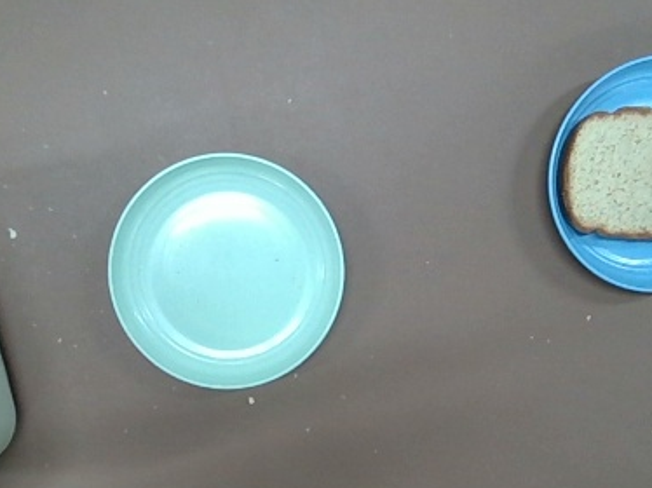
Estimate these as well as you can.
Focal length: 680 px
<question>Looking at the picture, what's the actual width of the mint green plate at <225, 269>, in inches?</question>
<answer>7.8 in.</answer>
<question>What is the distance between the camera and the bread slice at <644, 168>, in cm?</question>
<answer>56.0 cm.</answer>
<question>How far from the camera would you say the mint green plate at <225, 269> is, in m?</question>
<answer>0.584 m.</answer>
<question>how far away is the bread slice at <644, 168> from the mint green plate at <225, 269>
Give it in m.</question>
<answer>0.361 m.</answer>
